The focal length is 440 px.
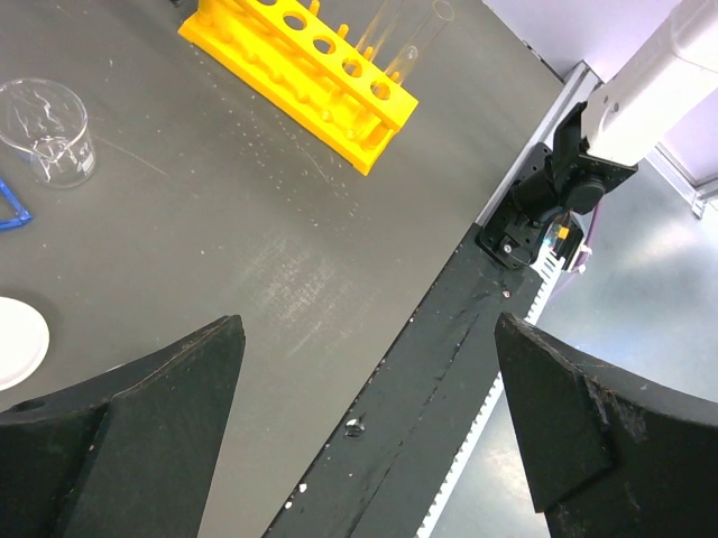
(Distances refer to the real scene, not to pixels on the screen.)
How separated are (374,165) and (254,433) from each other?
0.30m

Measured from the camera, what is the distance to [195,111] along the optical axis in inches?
16.55

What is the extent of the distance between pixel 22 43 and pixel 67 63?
0.115 ft

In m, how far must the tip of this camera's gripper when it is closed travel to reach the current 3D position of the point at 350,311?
0.28

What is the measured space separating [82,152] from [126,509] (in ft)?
1.08

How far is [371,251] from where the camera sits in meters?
0.46

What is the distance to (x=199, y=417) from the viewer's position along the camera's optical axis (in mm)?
112

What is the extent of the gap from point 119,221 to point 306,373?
0.21m

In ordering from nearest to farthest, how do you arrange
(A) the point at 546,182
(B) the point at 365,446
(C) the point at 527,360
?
(C) the point at 527,360 → (B) the point at 365,446 → (A) the point at 546,182

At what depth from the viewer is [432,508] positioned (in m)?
0.40

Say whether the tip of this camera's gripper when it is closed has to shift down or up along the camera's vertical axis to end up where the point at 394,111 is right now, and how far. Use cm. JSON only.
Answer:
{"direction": "up", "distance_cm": 16.3}

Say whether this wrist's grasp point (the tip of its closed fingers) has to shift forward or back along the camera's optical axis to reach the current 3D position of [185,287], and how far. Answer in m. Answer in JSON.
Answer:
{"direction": "forward", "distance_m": 0.225}

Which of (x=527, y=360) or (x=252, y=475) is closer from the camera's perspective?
(x=527, y=360)

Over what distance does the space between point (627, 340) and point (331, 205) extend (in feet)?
1.39

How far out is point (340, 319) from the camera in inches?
16.56

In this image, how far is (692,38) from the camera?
0.992 ft

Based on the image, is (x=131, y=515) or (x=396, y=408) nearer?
(x=131, y=515)

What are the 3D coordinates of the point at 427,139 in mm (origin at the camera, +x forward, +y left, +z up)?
(527, -76, 157)

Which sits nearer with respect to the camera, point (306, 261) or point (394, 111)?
point (394, 111)

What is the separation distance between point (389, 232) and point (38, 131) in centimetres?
32.2

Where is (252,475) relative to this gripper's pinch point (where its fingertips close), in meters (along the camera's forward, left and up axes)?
(0.206, 0.092, -0.149)

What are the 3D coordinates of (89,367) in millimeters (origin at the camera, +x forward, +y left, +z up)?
(331, 211, -74)

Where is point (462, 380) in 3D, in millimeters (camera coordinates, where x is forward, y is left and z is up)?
(451, -101, -114)

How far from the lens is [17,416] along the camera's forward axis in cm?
6.4

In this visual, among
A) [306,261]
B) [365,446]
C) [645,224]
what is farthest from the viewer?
[645,224]

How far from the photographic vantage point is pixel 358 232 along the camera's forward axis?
45.5cm

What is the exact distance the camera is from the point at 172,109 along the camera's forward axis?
412 mm
